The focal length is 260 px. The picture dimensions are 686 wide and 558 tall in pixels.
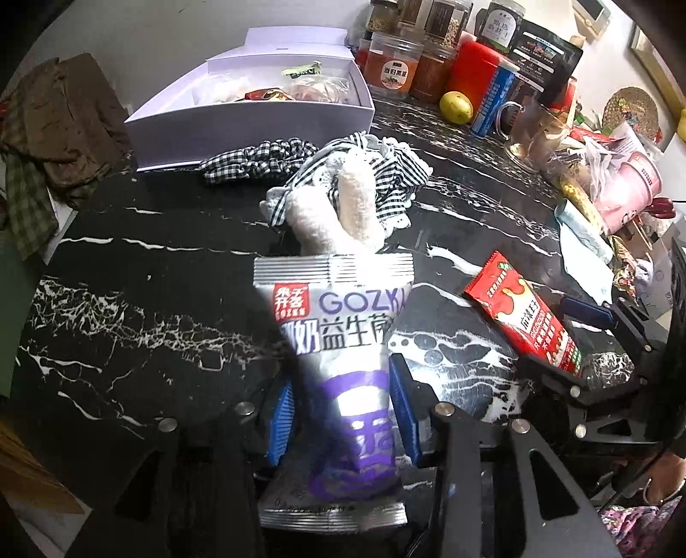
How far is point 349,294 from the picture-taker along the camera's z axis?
9.3 centimetres

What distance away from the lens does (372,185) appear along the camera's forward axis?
4.51 inches

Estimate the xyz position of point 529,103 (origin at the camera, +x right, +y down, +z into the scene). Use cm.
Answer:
(27.2, -27.2, 23.4)

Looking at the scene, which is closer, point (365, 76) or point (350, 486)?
point (350, 486)

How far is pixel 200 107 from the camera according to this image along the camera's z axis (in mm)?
146

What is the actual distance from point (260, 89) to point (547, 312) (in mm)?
359

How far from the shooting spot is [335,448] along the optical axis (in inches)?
3.11

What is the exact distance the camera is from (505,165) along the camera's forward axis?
0.969ft

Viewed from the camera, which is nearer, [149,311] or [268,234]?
[149,311]

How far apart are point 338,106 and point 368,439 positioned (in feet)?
0.677

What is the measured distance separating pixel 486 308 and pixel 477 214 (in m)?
0.105

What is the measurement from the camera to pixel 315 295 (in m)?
0.092

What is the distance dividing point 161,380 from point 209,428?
0.067 m

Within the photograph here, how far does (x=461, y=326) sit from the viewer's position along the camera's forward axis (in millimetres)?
153

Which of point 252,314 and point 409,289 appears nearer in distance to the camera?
point 409,289

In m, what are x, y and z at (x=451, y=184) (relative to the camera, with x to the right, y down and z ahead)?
(0.108, -0.106, 0.231)

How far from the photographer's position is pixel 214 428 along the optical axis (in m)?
0.068

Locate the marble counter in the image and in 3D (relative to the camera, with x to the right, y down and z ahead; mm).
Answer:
(129, 301), at (-133, 6, 125)
